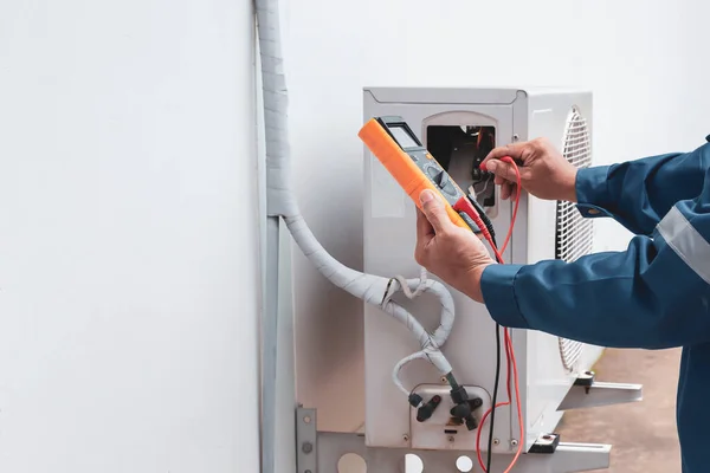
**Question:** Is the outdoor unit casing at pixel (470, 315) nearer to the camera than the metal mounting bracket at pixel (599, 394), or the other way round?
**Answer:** outdoor unit casing

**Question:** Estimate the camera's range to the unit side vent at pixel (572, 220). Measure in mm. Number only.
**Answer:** 2292

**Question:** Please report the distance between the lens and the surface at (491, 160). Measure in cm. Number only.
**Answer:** 193.3

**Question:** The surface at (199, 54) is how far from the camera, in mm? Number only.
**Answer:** 1733

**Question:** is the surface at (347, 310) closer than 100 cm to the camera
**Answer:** no

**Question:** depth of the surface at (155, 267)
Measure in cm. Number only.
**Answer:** 163.1

